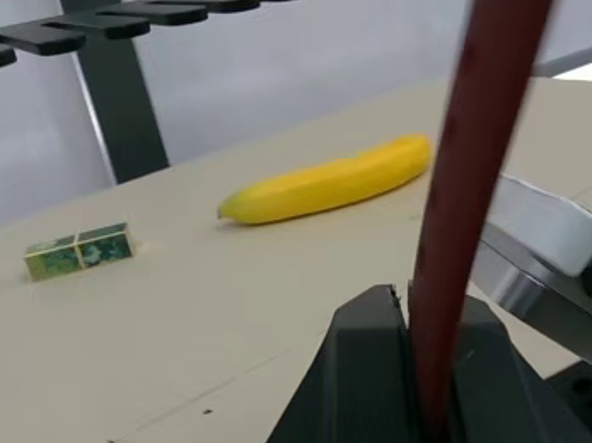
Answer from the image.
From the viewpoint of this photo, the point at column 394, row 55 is 91.0 centimetres away.
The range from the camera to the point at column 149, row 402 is 33.9 centimetres.
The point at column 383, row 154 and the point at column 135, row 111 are 38.1 centimetres apart.
